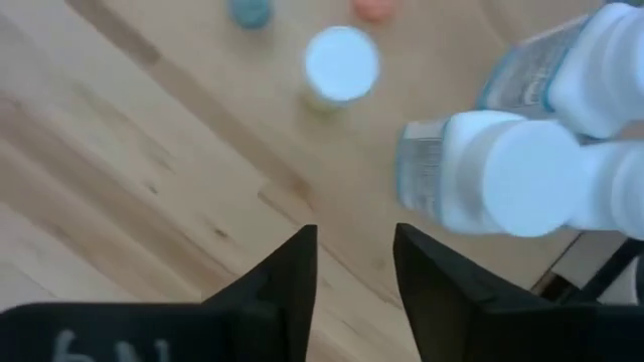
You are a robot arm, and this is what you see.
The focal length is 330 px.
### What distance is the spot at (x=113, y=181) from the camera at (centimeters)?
30.1cm.

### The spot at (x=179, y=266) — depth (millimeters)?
321mm.

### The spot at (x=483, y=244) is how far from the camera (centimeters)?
36.8cm.

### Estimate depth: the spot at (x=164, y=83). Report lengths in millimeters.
297mm.

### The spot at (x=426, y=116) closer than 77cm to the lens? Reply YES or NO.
YES.

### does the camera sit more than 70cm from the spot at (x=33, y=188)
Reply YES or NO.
NO.

